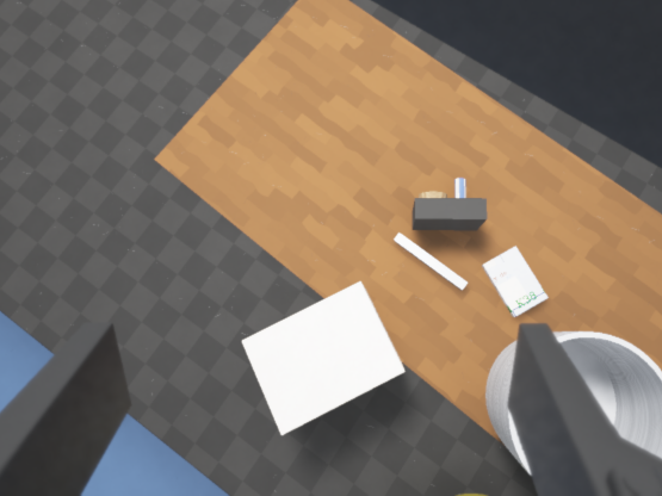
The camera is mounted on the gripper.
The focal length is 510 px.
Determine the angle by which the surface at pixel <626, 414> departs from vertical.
Around 2 deg
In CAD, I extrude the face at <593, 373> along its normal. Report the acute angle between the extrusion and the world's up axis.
Around 0 deg
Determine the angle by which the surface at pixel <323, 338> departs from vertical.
Around 90 deg
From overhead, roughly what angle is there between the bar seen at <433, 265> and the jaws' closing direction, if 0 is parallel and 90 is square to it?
Around 37 deg
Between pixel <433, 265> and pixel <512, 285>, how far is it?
Around 0.080 m
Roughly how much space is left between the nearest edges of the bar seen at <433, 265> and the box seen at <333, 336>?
Around 0.057 m
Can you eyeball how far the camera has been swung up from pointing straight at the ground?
Around 11 deg
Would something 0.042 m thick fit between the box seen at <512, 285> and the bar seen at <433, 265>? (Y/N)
N
